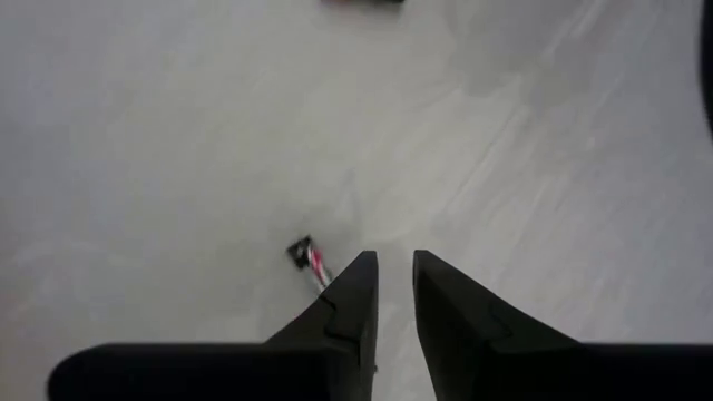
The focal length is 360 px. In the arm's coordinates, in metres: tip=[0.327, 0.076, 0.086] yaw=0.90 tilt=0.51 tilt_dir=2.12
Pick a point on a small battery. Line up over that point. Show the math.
Small battery: pixel (311, 258)
Going straight down, the gripper lands at: (349, 259)
Offset right in the image ≈ -0.020 m
Offset up in the image ≈ 0.001 m
Image right, in the arm's axes = (cos(yaw), sin(yaw)) = (cos(0.90), sin(0.90)) = (0.622, 0.783)
Image up, in the arm's axes = (-sin(yaw), cos(yaw)) = (-0.783, 0.622)
Move = offset right * image right + offset up * image up = -0.020 * (0.622, 0.783) + 0.001 * (-0.783, 0.622) = (-0.013, -0.015) m
Goal = tip + move = (0.327, 0.076) + (-0.013, -0.015) = (0.314, 0.061) m
Length of the move = sqrt((-0.013)^2 + (-0.015)^2) = 0.01985 m
Lined up to begin with (within 0.02 m)? 0.01985 < 0.02, so yes
